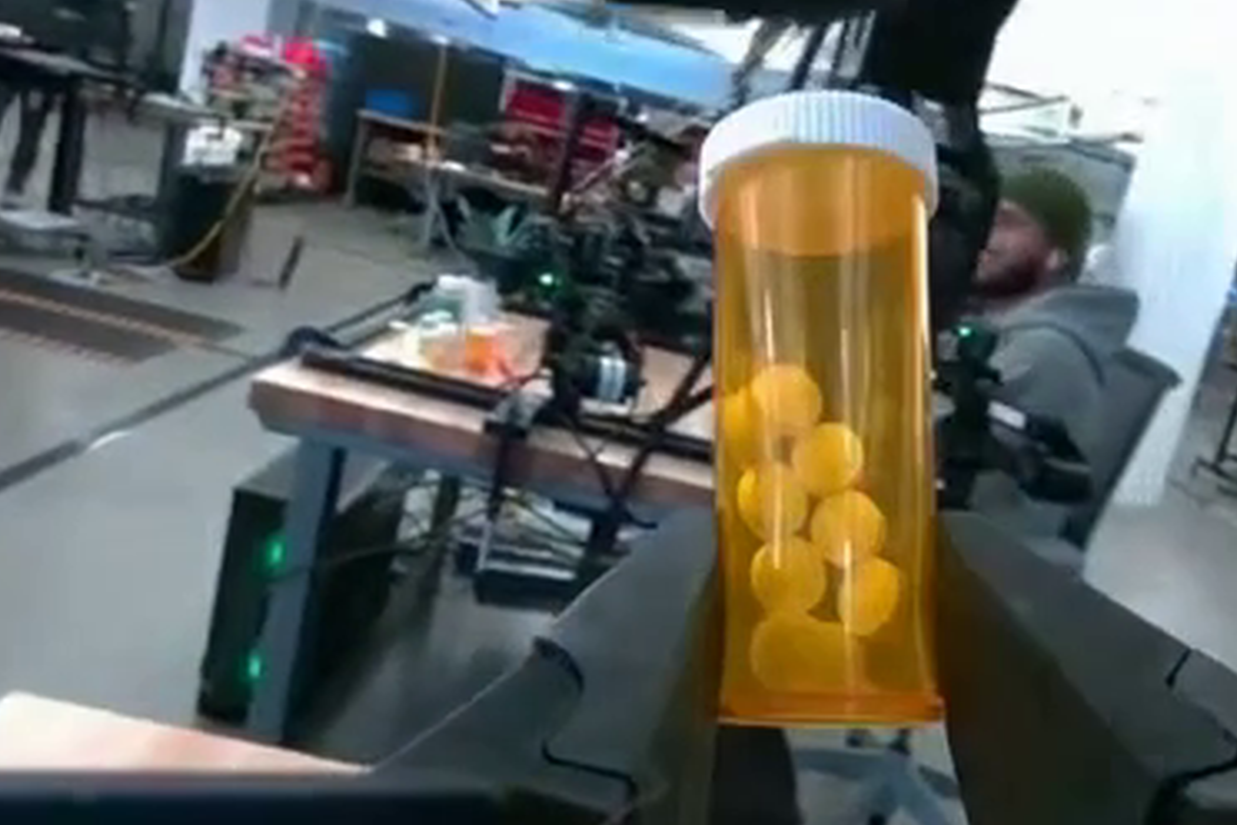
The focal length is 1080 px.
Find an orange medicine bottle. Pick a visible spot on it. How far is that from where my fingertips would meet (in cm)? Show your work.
Where the fingertips would meet: at (844, 566), depth ≈ 11.0 cm
Orange medicine bottle: at (823, 154), depth ≈ 10.9 cm
Forward = object depth - fingertip depth = 10.9 - 11.0 = -0.1 cm
Right of the fingertips ≈ -0.2 cm
Down from the fingertips ≈ -4.2 cm
Total distance = sqrt(forward^2 + right^2 + down^2) = sqrt((-0.1)^2 + (-0.2)^2 + (-4.2)^2) = 4.2 cm
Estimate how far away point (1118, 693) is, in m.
0.069
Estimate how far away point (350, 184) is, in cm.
581.1
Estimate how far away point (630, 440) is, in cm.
157.5
